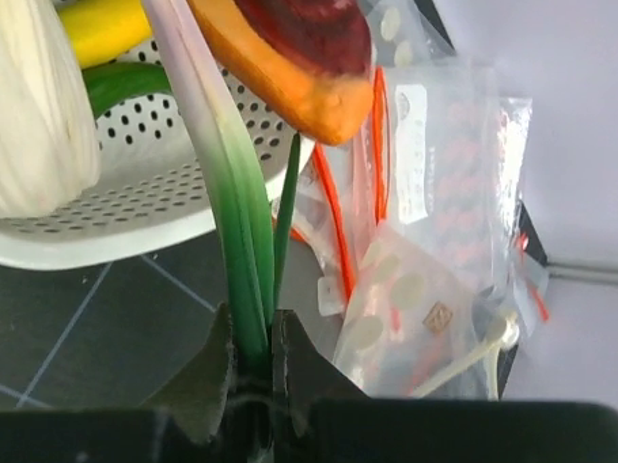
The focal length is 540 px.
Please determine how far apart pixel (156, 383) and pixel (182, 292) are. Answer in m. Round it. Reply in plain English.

The segment joining pixel (156, 383) and pixel (182, 292) has a length of 0.06 m.

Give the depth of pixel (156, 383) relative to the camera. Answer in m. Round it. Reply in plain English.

Pixel (156, 383) appears at a camera distance of 0.35 m.

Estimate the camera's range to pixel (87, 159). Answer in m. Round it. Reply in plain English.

From the viewpoint of this photo, pixel (87, 159) is 0.20 m away.

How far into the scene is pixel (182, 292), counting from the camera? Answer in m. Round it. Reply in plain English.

Judging by eye, pixel (182, 292) is 0.36 m from the camera.

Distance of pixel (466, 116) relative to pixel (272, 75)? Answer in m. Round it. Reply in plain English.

The distance from pixel (272, 75) to pixel (466, 116) is 0.39 m.

